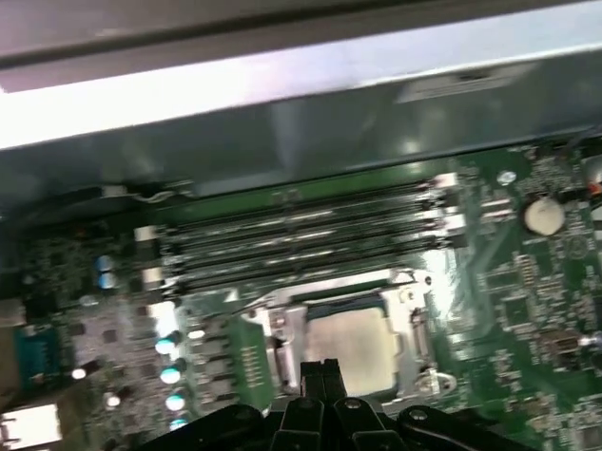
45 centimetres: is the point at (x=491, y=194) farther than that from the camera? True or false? false
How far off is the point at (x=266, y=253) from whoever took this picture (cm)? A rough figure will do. I'd say 20 centimetres.
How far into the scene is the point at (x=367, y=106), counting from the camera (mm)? Around 98 millimetres.
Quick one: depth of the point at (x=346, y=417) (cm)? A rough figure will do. I'd estimate 10 centimetres.
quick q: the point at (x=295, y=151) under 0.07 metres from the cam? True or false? false
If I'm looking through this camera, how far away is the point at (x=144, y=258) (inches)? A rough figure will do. Maybe 7 inches.
